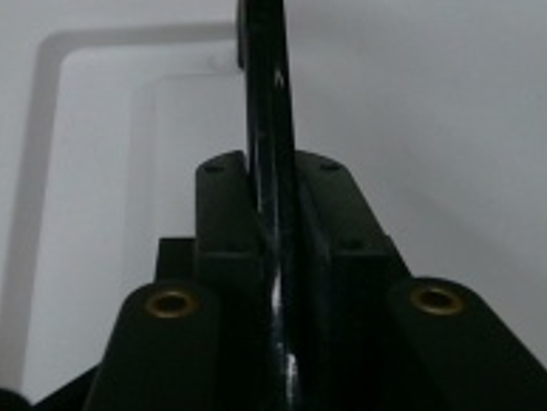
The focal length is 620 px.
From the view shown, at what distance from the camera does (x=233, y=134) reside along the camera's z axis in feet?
0.557

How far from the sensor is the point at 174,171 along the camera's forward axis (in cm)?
16.7

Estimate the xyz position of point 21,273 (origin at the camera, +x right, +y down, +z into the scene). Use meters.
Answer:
(-0.066, 0.018, 0.157)

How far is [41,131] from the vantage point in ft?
0.554

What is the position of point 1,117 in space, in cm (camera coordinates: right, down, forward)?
(-7.7, -2.5, 16.6)

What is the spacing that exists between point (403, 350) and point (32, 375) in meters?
0.110

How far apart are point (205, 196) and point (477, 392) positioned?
0.151 ft

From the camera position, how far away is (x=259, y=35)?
0.101 metres

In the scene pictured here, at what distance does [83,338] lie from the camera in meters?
0.152

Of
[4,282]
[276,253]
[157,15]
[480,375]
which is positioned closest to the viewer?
[480,375]

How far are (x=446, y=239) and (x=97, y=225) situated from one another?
91 millimetres

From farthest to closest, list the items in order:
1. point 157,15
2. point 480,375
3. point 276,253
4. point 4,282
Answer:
point 157,15, point 4,282, point 276,253, point 480,375

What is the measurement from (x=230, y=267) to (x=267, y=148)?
0.023 meters

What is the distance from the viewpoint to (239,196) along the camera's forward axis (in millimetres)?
91

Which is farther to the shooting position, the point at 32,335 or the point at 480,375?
the point at 32,335

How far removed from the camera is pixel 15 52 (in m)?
0.172

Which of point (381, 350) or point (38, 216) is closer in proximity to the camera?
point (381, 350)

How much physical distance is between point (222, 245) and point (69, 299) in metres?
0.095

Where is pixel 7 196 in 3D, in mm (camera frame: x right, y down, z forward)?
(-71, -2, 159)

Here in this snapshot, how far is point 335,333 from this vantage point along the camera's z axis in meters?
0.077

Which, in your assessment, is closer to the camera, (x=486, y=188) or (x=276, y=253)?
(x=276, y=253)

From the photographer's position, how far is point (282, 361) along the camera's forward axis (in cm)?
8.4

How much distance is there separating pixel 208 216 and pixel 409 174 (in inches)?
3.72
